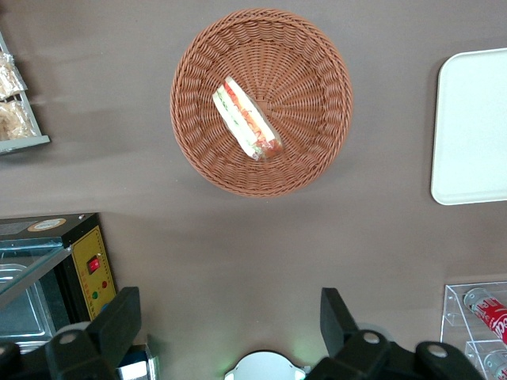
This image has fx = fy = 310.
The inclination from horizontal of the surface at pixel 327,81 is 63 deg.
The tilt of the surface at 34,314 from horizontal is 8 deg.
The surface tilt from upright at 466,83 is 90 deg.
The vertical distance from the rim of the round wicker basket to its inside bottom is 4.6 cm.
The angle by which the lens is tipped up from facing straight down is 16 deg.
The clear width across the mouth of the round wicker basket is 27.3 cm.
